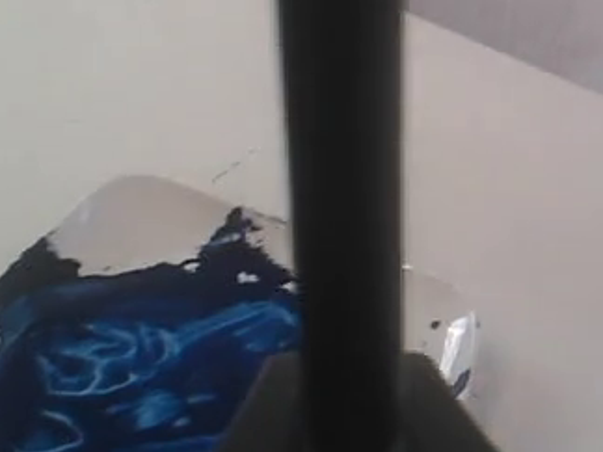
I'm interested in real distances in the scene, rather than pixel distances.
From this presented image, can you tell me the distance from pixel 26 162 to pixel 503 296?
0.306 metres

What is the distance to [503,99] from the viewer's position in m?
0.685

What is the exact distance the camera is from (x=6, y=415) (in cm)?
44.0

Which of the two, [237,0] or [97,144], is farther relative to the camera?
[237,0]

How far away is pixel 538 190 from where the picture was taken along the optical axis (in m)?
0.604

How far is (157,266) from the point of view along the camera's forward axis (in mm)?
516

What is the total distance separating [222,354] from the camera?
472mm

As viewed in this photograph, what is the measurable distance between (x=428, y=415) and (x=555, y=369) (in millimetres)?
413

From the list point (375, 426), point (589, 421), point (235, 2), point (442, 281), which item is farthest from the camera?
point (235, 2)

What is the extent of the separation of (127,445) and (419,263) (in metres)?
0.203

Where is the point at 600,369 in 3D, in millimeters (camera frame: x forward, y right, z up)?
(491, 160, -76)

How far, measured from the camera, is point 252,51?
709 mm

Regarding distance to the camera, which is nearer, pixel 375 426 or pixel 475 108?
pixel 375 426

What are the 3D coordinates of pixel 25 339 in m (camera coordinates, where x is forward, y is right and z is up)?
(0.474, -0.139, -0.057)

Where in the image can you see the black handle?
(341, 146)

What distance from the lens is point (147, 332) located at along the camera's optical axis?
0.481m

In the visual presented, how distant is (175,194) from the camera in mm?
562

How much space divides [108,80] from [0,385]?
27.8 cm
